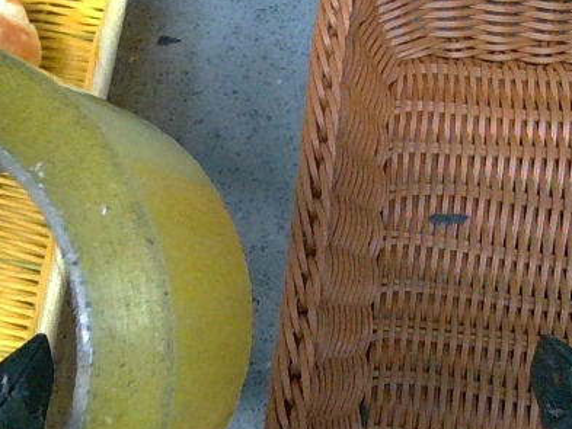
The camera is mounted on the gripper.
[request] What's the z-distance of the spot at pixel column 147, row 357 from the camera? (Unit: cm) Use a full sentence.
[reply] The camera is separated from the spot at pixel column 147, row 357 by 9.1cm.
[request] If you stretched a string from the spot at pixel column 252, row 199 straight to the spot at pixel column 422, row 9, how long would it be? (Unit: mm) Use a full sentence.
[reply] From the spot at pixel column 252, row 199 to the spot at pixel column 422, row 9 it is 116mm.
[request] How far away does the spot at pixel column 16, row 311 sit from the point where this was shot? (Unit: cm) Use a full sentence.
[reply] The spot at pixel column 16, row 311 is at a depth of 26.9cm.
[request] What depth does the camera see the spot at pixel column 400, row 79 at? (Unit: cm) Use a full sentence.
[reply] The spot at pixel column 400, row 79 lies at roughly 28.4cm from the camera.
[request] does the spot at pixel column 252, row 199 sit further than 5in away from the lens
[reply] yes
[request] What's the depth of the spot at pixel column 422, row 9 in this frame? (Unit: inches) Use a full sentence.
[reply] The spot at pixel column 422, row 9 appears at a camera distance of 10.4in.
